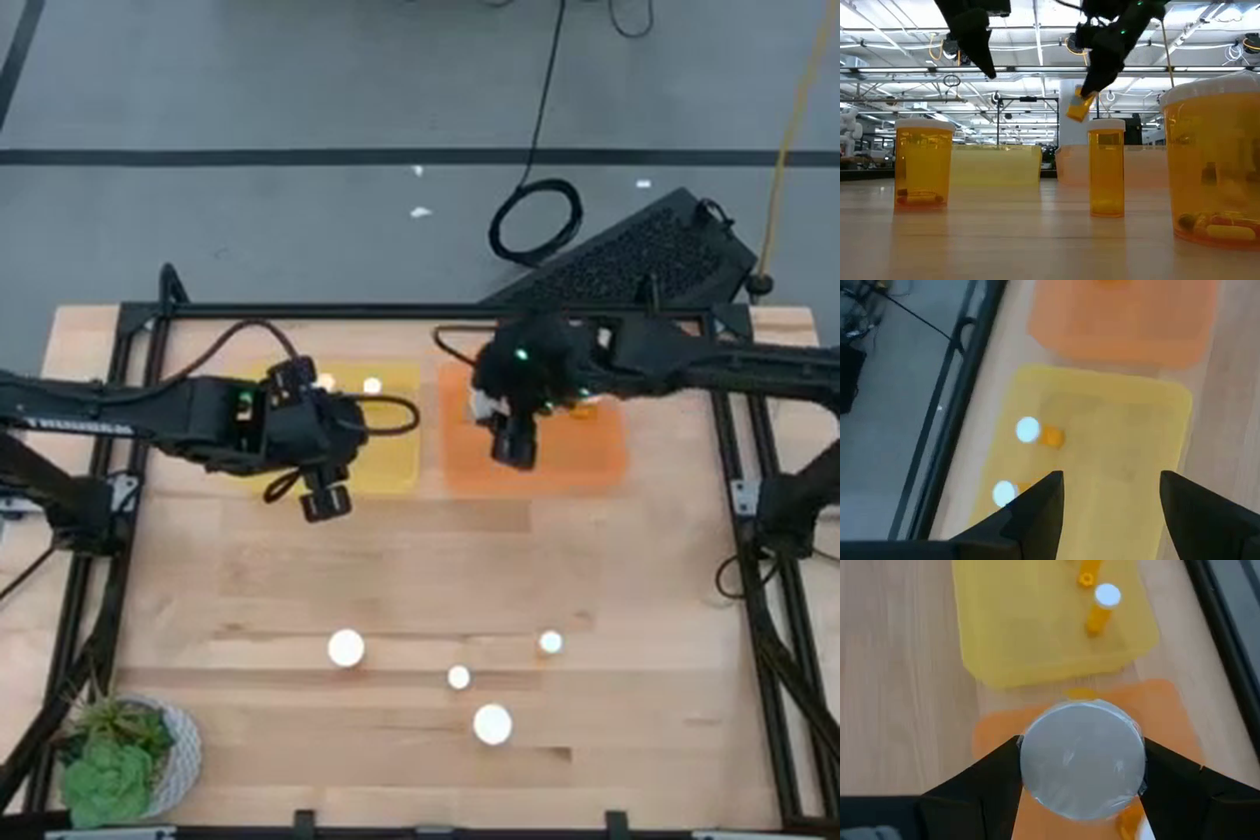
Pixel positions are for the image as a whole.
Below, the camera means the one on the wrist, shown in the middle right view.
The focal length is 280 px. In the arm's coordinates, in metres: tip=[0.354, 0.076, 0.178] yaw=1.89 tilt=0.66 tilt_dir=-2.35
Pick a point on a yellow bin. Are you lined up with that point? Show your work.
Yellow bin: pixel (1103, 458)
Where the gripper would land if lowered straight down: (1160, 495)
Error right in the image ~ -0.060 m
Error up in the image ~ 0.040 m
Image right, in the arm's axes = (cos(yaw), sin(yaw)) = (cos(1.89), sin(1.89)) = (-0.314, 0.949)
Image up, in the arm's axes = (-sin(yaw), cos(yaw)) = (-0.949, -0.314)
Move = error right * image right + error up * image up = -0.060 * (-0.314, 0.949) + 0.040 * (-0.949, -0.314) = (-0.019, -0.069) m
Goal = tip + move = (0.354, 0.076) + (-0.019, -0.069) = (0.335, 0.007) m
Length of the move = sqrt((-0.019)**2 + (-0.069)**2) = 0.072 m
Lined up (within 0.02 m)? 0.072 >= 0.02, so no
